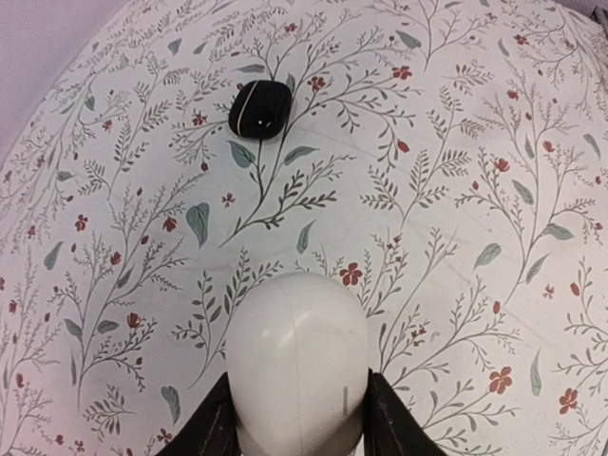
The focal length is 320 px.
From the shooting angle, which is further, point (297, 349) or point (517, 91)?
point (517, 91)

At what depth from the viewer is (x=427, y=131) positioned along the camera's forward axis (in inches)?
9.01

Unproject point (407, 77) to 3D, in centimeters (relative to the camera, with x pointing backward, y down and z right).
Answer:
(-25.0, -12.6, 9.1)

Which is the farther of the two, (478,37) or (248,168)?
(478,37)

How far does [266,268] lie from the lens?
0.21 meters

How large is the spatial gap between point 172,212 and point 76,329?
131 mm

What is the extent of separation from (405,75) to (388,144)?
0.253 ft

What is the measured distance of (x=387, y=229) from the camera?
0.21 metres

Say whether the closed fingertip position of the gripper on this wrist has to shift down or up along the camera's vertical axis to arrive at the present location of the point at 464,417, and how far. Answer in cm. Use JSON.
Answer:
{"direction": "down", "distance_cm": 6.8}

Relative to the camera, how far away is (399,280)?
19.5cm

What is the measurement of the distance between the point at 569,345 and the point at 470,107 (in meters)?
0.20

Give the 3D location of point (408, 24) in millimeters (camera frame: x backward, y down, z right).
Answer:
(-275, -203, 110)

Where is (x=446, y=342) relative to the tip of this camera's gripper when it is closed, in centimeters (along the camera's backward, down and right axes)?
(-8.4, 2.1, 9.0)

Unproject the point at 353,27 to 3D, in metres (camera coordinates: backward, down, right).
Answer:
(-0.281, -0.197, 0.053)

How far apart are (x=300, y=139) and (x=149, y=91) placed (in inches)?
6.97

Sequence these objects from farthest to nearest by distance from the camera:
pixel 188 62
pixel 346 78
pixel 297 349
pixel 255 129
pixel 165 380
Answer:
pixel 188 62, pixel 346 78, pixel 255 129, pixel 165 380, pixel 297 349

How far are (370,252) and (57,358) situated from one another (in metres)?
0.27

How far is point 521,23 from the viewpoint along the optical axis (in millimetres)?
264

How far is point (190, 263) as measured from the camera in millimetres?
218

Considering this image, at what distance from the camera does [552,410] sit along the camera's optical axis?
5.78 inches

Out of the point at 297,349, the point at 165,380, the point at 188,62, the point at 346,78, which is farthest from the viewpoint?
the point at 188,62

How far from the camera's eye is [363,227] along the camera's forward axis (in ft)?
0.69

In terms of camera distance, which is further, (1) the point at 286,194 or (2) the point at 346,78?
(2) the point at 346,78

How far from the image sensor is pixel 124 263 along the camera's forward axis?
226 mm

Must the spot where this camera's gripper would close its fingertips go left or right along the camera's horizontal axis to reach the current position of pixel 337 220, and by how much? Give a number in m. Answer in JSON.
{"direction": "right", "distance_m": 0.024}

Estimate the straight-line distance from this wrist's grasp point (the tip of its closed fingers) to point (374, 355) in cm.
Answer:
10.2

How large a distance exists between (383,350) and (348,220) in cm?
8.6
